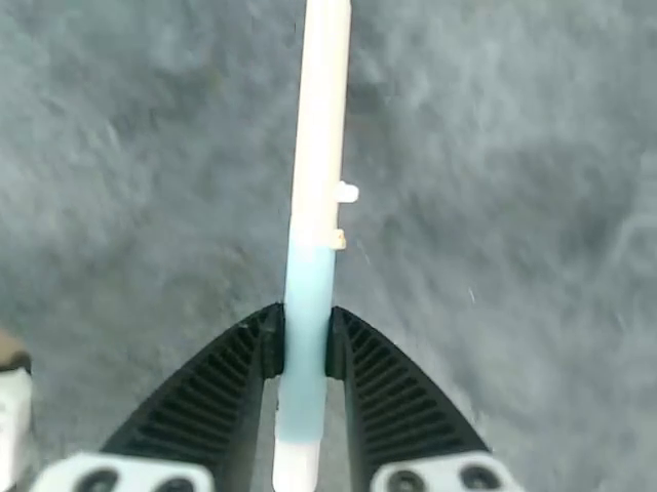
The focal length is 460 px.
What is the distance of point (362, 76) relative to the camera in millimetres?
143

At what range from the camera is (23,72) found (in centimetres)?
14.3

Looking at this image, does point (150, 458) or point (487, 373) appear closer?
point (150, 458)

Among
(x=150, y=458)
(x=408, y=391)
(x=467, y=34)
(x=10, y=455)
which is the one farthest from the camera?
(x=10, y=455)

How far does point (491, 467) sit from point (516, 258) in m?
0.103

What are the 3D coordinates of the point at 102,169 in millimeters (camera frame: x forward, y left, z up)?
(155, 79, 26)

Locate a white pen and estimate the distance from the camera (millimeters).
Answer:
[320,122], 122 millimeters

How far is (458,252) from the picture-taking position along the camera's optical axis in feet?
0.543

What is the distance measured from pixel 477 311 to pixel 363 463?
0.346ft

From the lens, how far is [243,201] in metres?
0.159

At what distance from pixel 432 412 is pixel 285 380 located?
0.048 m

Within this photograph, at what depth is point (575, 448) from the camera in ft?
0.655

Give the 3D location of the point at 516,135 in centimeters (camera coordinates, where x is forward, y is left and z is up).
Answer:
(15.0, -5.8, 3.6)

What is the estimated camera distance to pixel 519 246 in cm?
16.4

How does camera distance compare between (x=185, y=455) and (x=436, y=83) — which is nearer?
(x=185, y=455)

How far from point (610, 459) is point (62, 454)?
9.43 inches

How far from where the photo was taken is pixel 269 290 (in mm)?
172

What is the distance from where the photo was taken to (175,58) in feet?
0.465
